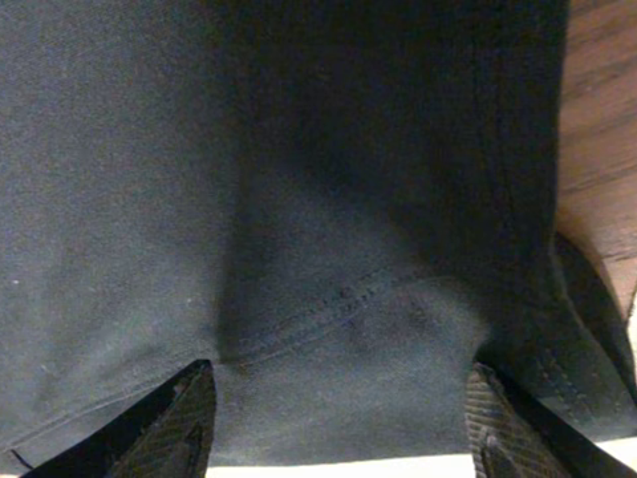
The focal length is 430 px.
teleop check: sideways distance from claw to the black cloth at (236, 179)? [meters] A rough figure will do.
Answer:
Left by 0.02 meters.
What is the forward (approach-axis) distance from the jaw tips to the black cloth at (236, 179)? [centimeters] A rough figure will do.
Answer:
Roughly 1 centimeter.
